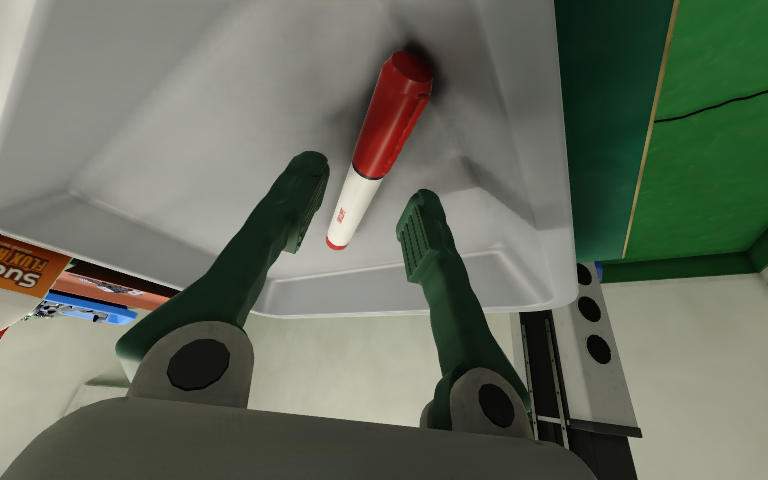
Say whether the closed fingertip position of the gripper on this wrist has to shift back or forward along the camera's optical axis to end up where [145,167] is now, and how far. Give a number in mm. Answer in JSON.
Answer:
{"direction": "forward", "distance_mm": 34}

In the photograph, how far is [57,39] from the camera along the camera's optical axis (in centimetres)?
6.9

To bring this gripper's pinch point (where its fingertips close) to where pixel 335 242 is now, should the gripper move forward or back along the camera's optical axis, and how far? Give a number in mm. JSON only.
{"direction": "forward", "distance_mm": 55}

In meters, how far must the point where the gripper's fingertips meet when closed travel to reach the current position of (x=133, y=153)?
0.140

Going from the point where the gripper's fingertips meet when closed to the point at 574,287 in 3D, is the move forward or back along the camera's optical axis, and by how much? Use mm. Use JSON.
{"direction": "forward", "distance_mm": 21}

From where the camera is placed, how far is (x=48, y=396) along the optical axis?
8.149 ft

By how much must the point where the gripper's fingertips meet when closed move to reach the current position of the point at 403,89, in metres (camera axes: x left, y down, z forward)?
(-0.015, -0.028, -0.047)

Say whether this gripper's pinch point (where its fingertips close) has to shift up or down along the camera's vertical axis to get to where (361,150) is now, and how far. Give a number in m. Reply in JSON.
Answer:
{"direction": "up", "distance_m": 0.017}

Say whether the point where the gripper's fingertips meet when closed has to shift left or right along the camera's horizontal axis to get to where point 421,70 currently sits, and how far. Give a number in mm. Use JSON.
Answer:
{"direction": "right", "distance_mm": 21}

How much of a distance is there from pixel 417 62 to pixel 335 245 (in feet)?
0.420

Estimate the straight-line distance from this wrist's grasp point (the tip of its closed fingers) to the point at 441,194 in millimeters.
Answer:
48

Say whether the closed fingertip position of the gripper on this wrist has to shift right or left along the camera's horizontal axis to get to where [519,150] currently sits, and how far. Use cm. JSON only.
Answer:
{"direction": "right", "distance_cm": 4.7}

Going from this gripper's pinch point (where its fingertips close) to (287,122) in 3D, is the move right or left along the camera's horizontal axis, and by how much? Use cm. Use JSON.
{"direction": "left", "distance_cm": 3.5}

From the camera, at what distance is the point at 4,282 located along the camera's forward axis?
201mm

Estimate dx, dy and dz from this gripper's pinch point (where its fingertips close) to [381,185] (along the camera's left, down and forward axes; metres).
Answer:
(-0.008, -0.011, 0.022)

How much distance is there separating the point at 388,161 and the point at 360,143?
14 millimetres

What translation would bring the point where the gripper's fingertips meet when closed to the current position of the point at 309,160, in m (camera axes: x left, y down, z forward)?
(0.021, -0.013, -0.022)

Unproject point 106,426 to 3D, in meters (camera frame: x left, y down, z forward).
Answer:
(0.032, 0.022, 0.032)

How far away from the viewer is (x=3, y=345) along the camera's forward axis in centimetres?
233.2
